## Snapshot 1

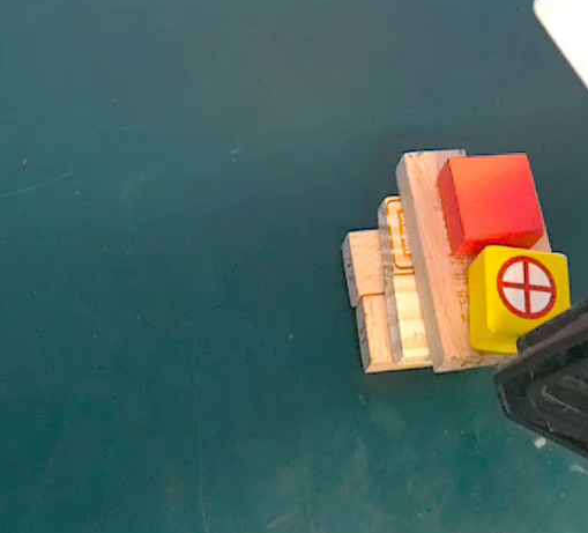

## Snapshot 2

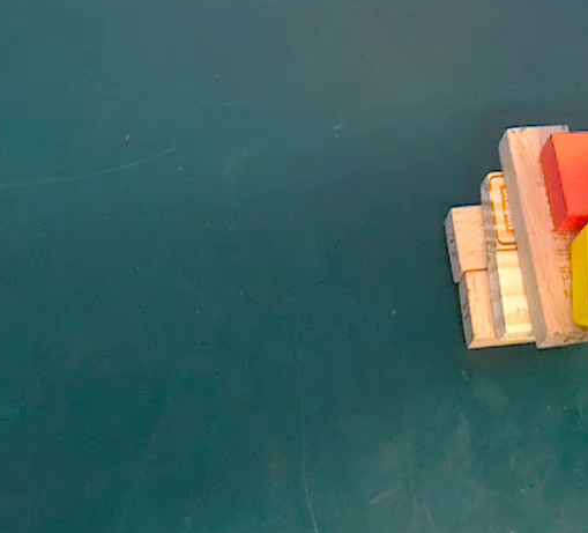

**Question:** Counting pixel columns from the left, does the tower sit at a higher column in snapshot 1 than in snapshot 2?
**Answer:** no

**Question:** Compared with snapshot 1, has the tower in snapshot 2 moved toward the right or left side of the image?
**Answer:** right

